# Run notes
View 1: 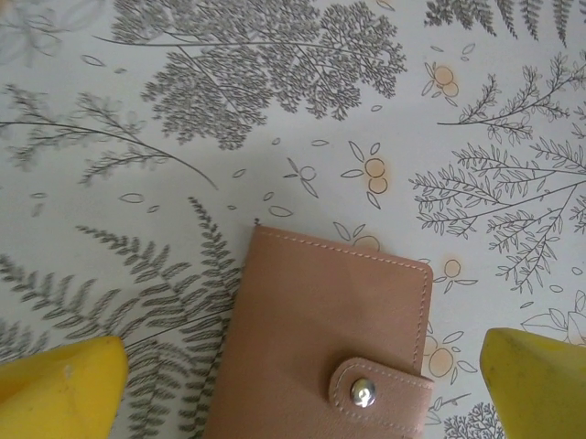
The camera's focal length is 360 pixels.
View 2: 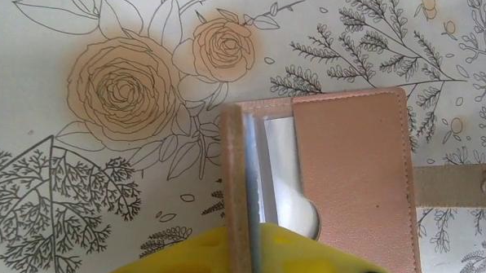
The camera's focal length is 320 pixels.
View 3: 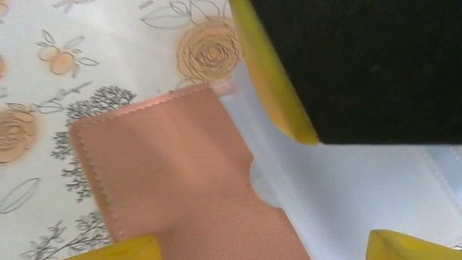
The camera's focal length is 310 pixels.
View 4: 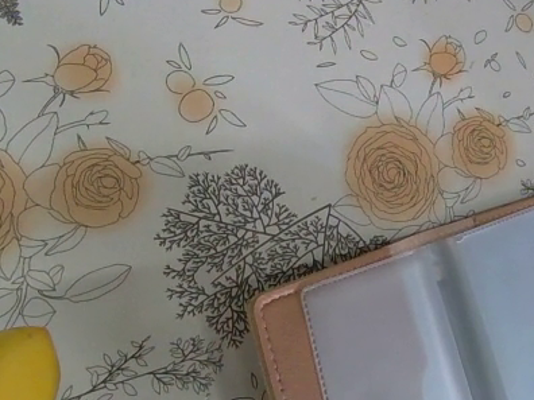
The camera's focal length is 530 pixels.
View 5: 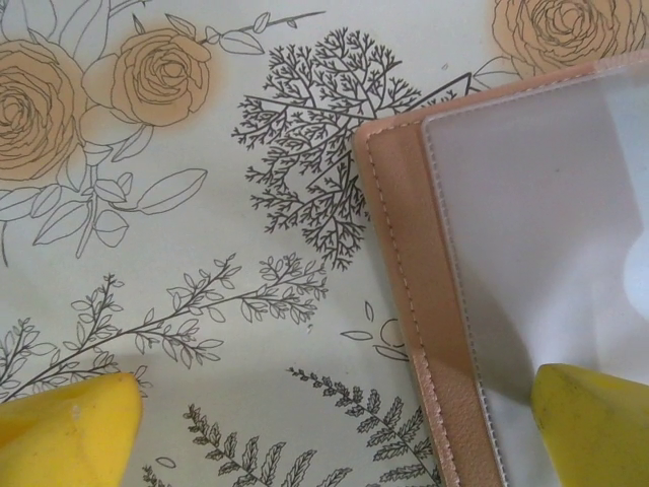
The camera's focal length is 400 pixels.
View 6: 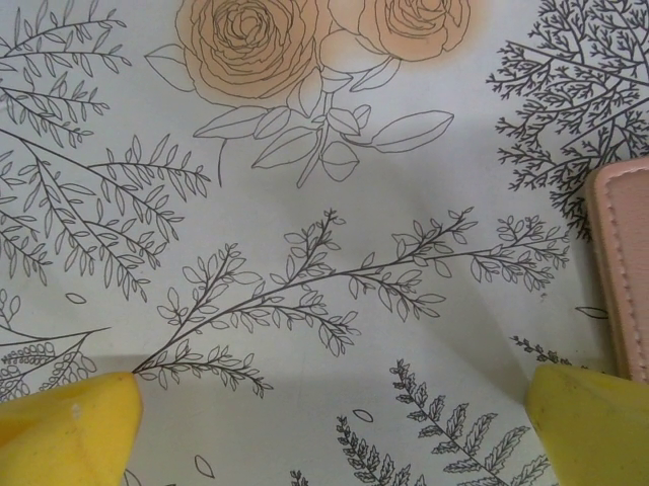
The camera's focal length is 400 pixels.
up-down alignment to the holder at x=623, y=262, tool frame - Up 3.1cm
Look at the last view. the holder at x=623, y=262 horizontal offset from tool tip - Right 6.2cm
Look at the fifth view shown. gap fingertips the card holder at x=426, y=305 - 2.9cm
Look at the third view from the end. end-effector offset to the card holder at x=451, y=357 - Right 5.0cm / down 7.5cm / forward 6.8cm
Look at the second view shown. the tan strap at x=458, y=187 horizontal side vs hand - Right
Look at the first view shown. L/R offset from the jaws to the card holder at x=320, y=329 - Right 0.7cm
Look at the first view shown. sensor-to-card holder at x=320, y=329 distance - 13.1cm
